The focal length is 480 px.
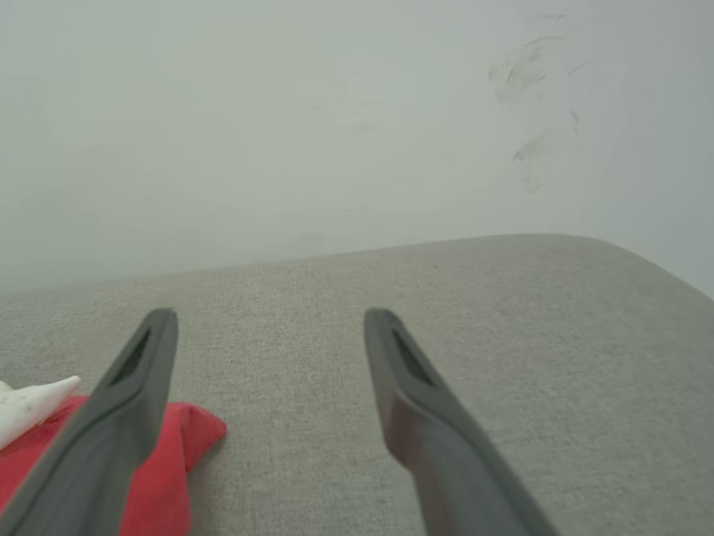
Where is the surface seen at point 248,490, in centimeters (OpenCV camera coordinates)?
(-4.8, 10.1, 20.2)

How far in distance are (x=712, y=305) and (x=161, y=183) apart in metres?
0.529

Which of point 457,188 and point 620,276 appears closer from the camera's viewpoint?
point 620,276

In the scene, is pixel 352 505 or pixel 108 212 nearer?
pixel 352 505

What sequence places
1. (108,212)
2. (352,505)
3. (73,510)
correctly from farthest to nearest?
(108,212)
(352,505)
(73,510)

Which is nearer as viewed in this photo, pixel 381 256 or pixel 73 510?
pixel 73 510

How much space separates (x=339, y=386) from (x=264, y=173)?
37.0 centimetres

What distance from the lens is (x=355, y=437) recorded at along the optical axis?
0.766 ft

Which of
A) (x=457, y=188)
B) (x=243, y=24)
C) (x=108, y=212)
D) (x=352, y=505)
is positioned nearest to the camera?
(x=352, y=505)

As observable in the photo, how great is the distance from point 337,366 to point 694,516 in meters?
0.171

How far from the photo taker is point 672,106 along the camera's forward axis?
0.643 metres

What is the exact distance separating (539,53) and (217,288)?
45.1 cm

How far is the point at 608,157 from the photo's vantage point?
0.657 m

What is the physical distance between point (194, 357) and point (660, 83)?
629 millimetres

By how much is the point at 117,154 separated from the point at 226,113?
0.453 ft

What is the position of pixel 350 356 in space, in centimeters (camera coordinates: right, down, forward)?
(-0.4, 5.4, 29.1)

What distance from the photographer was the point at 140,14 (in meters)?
0.469

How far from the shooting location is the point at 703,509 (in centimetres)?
21.1

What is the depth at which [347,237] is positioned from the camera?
24.93 inches

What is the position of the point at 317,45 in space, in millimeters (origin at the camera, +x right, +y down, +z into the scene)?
(-44, -241, 522)

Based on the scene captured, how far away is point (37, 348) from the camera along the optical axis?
291 mm

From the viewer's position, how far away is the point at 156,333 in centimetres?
9.1

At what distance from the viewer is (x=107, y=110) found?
1.639ft
